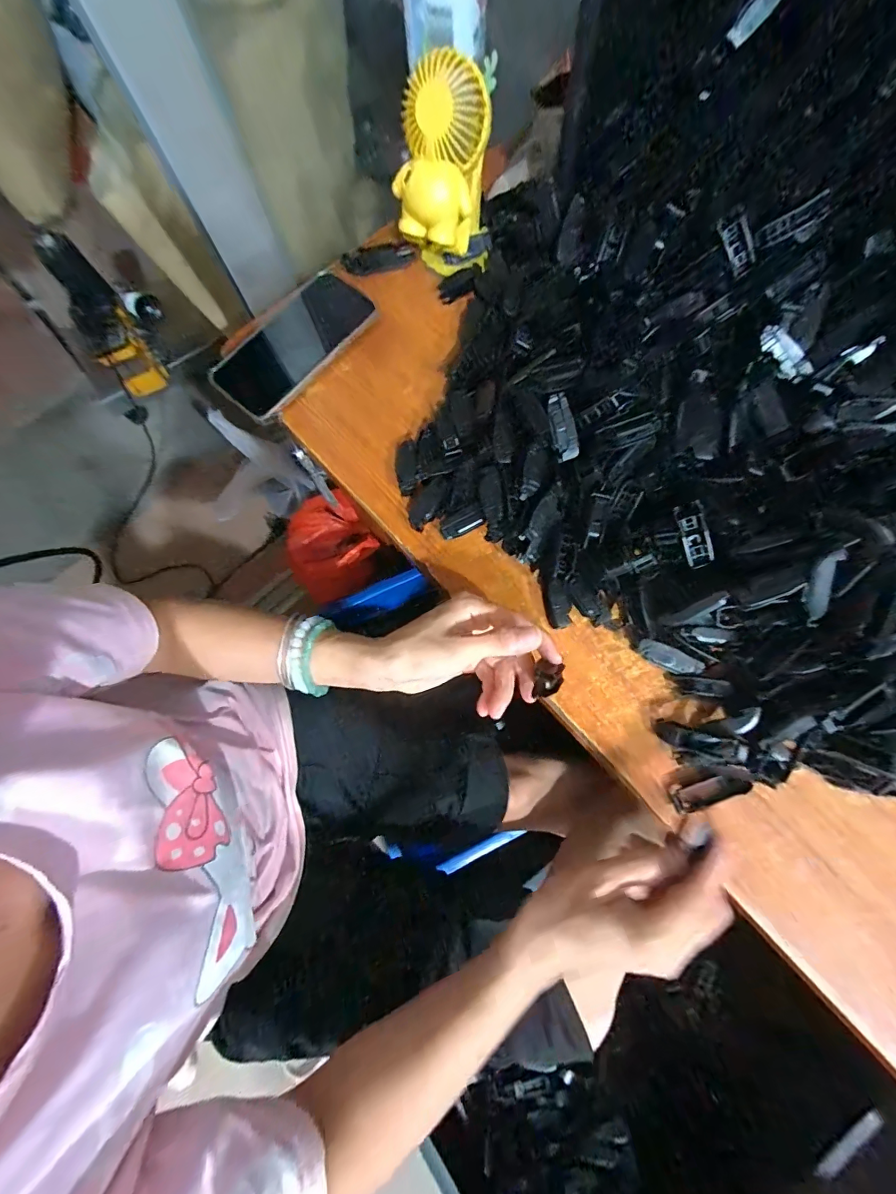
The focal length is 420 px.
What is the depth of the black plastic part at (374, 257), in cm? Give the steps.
Opposite edges: (341, 266), (415, 251)
Real size ≈ 7.8 cm
Size in the image = √((415 − 341)² + (266 − 251)²) = 76 px
Distance = focal length × real size ÷ size in the image = 420 × 7.8 ÷ 76 = 43.1 cm
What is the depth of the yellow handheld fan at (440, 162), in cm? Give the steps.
Opposite edges: (445, 46), (440, 275)
Real size ≈ 20.2 cm
Size in the image = √((445 − 440)² + (275 − 46)²) = 229 px
Distance = focal length × real size ÷ size in the image = 420 × 20.2 ÷ 229 = 37.0 cm
